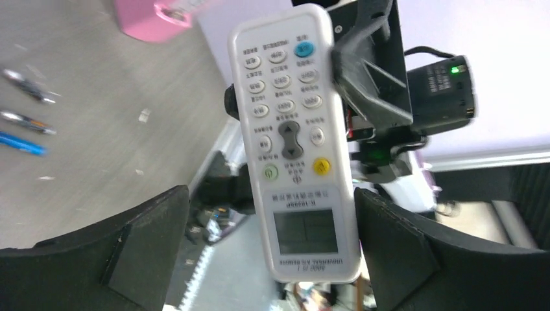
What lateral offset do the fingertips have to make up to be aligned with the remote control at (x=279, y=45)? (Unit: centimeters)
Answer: right: 0.6
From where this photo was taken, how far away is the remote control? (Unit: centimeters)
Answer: 12.5
